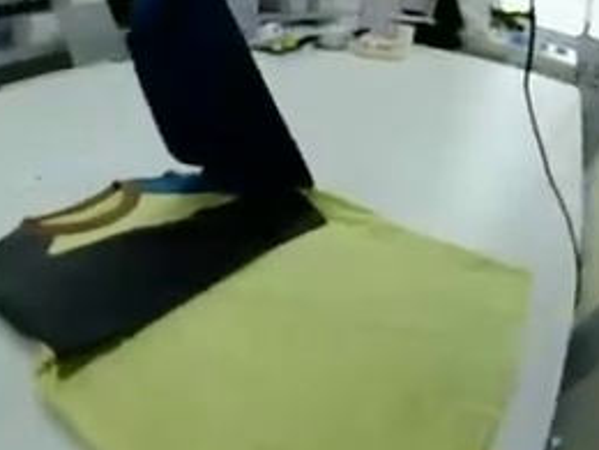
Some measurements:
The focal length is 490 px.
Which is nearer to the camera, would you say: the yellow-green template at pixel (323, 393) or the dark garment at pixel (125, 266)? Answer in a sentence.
Comparing the yellow-green template at pixel (323, 393) with the dark garment at pixel (125, 266), the nearer to the camera is the yellow-green template.

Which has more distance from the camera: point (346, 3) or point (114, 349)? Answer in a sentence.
Comparing how far point (114, 349) and point (346, 3) are from the camera, the farther is point (346, 3).

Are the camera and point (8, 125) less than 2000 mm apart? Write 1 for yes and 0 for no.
1

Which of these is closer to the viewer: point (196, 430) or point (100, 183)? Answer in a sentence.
Comparing point (196, 430) and point (100, 183), the smaller distance from the camera belongs to point (196, 430).

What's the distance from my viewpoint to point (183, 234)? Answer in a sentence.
The distance between the camera and point (183, 234) comes out to 435 mm.

